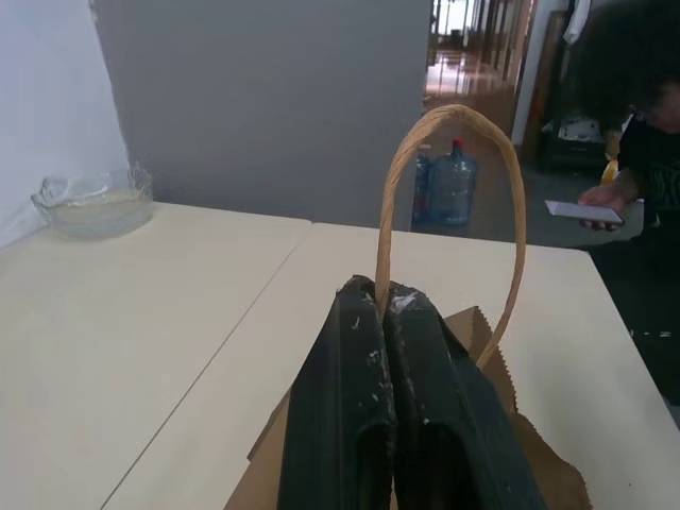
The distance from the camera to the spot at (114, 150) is 806 millimeters.
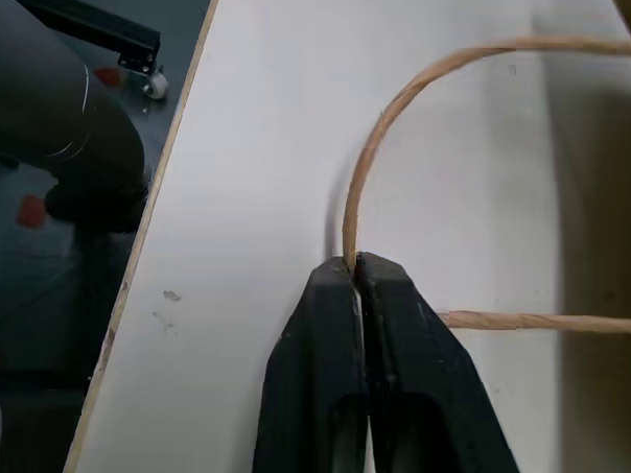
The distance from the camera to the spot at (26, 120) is 274 millimeters.
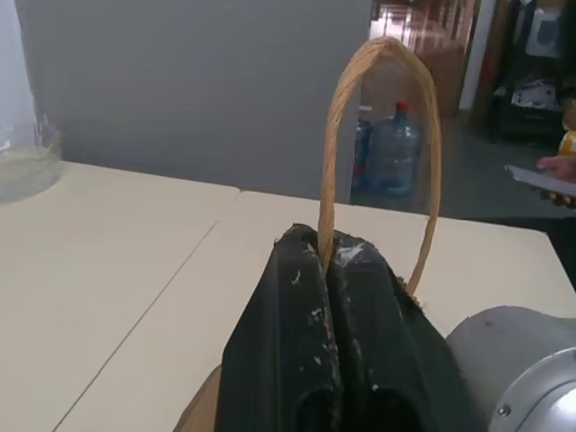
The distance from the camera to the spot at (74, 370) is 375 millimeters.
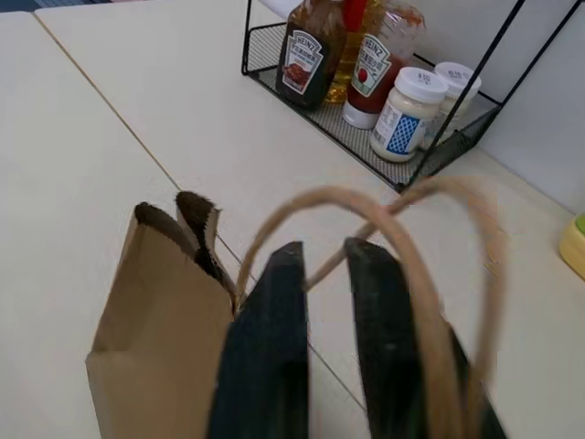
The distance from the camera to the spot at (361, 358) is 71 millimeters.
